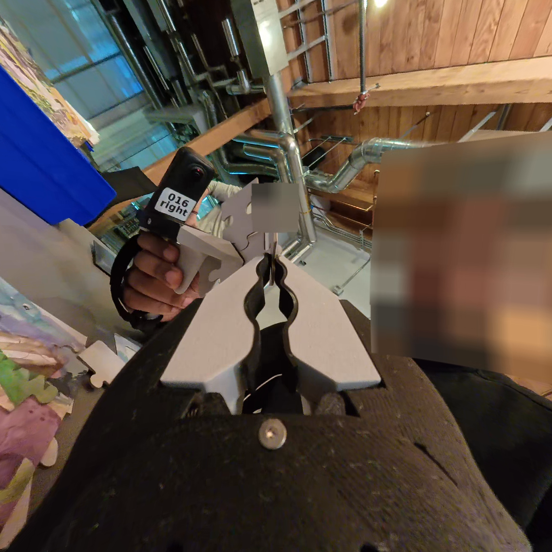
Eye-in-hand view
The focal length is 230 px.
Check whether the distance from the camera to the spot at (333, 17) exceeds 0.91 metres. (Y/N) Y
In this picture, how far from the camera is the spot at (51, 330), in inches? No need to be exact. 7 inches
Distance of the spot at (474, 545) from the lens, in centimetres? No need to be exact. 4 centimetres
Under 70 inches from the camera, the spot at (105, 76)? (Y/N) N
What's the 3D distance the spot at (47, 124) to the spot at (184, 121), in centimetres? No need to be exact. 458 centimetres
